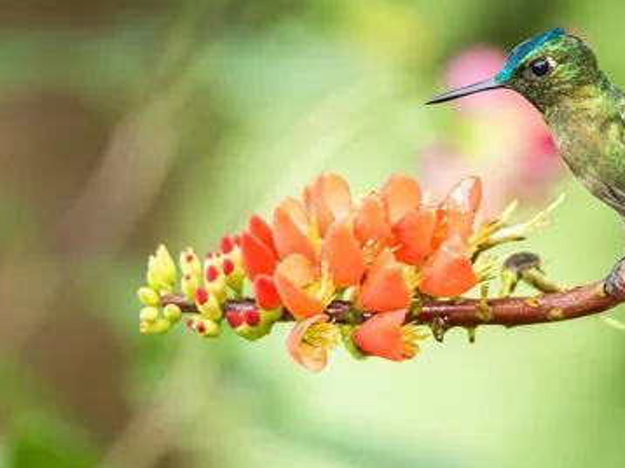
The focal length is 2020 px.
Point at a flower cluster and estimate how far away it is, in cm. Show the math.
Pixel: (332, 268)
Edge pixels: (144, 306), (538, 222)
Size in pixels = sqrt((538 - 144)^2 + (306 - 222)^2) = 403 px
Actual size: about 7.7 cm
Distance from the camera = focal length * actual size / size in pixels = 2020 * 7.7 / 403 = 38.6 cm
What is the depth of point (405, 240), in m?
0.387
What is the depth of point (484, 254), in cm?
41.2
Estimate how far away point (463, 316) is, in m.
0.377
